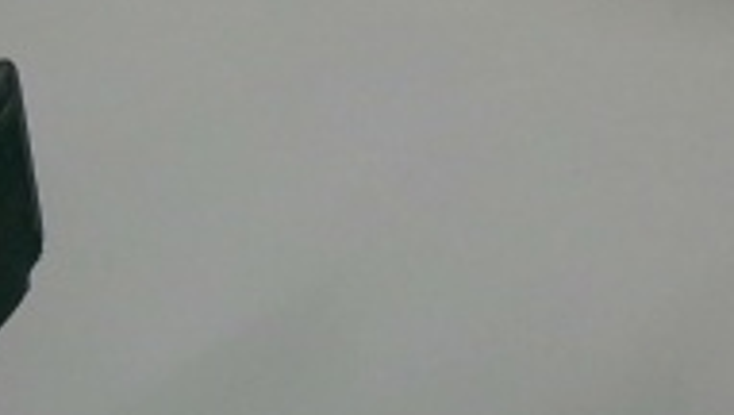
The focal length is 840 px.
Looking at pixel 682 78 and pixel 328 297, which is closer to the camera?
pixel 328 297

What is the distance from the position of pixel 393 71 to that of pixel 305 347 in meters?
0.117

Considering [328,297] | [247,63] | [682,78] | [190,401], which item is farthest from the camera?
[247,63]

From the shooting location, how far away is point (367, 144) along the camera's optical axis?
0.252 meters

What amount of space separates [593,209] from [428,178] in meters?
0.046

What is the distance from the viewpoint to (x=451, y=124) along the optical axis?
10.12 inches

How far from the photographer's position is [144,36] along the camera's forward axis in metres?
0.310

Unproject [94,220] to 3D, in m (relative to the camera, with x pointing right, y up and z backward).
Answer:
(-0.077, -0.003, -0.235)

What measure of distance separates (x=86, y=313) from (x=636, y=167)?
6.04 inches

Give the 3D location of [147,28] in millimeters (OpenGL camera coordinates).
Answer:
(-84, 69, -315)

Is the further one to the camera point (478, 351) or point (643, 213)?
point (643, 213)

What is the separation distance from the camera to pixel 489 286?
0.208 meters

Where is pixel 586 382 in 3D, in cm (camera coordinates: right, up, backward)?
(4.8, -3.8, -18.6)

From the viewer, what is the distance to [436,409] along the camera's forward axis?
18.3cm

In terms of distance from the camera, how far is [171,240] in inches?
8.96

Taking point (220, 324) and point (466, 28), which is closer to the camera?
point (220, 324)

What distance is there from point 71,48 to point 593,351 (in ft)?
0.718

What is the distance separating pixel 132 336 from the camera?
203 mm

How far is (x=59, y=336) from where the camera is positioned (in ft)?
0.672

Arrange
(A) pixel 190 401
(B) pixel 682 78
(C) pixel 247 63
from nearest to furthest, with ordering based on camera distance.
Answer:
1. (A) pixel 190 401
2. (B) pixel 682 78
3. (C) pixel 247 63

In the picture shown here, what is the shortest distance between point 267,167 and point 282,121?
0.022 m

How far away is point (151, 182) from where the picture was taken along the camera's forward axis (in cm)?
24.5

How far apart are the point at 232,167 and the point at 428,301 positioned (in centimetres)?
7.8
